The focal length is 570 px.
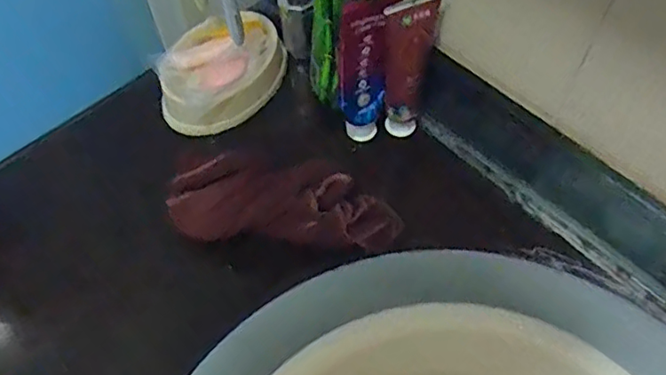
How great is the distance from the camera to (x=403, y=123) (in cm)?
56.7

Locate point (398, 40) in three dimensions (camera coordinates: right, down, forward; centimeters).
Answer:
(5.4, -12.2, 47.3)

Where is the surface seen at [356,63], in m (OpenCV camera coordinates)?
(0.020, -0.108, 0.497)

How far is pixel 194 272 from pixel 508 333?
508mm

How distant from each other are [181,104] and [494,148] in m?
0.303

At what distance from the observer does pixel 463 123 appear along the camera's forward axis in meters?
0.544

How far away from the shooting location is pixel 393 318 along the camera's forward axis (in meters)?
0.422

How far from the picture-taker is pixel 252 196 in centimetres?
46.8

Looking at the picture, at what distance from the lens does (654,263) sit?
0.461 m

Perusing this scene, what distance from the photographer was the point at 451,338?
43.7cm

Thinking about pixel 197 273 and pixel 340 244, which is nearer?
pixel 340 244

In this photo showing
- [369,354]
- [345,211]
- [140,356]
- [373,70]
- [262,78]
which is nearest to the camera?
[369,354]

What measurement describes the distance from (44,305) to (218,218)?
402mm

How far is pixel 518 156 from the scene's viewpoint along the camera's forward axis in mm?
523

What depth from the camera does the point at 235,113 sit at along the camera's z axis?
575 millimetres

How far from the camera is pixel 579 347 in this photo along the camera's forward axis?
42.8cm

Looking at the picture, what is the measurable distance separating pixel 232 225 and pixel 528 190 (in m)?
0.271

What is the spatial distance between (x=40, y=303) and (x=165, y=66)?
1.221 feet

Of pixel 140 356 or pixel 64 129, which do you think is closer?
pixel 64 129

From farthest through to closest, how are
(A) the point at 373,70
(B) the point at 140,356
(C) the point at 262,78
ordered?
1. (B) the point at 140,356
2. (C) the point at 262,78
3. (A) the point at 373,70

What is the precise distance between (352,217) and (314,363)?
125 millimetres

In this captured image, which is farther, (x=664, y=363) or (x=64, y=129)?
(x=64, y=129)

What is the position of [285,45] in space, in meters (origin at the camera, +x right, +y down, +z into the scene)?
(-0.051, -0.153, 0.616)
